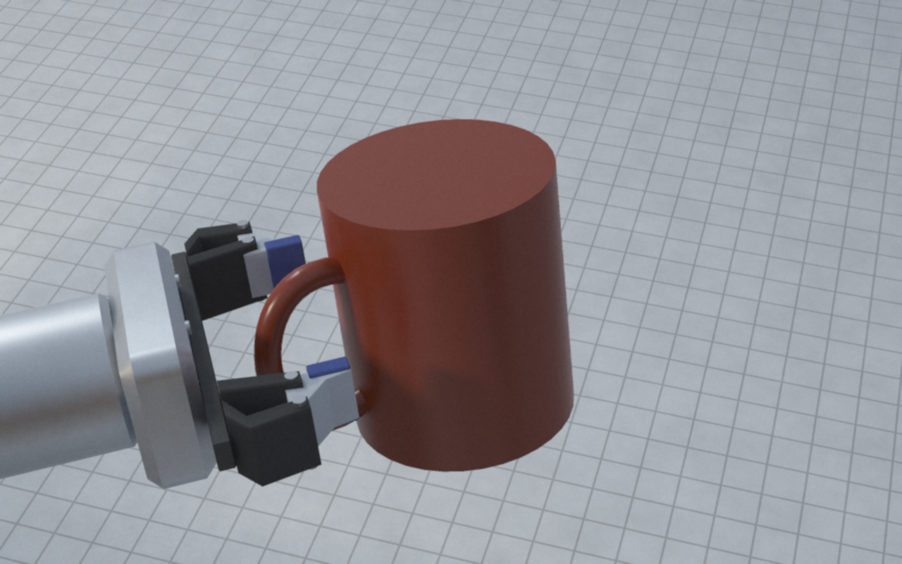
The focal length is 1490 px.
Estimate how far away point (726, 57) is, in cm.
251.2
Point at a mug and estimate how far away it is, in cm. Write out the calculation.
Pixel: (442, 292)
Opposite edges: (394, 128), (421, 469)
Span in the image = sqrt((421 - 394)**2 + (469 - 128)**2) = 342 px
True span ~ 12.7 cm
Distance = focal length * true span / span in the image = 1490 * 12.7 / 342 = 55.3 cm
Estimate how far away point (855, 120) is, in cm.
237.7
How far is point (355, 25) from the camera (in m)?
2.587
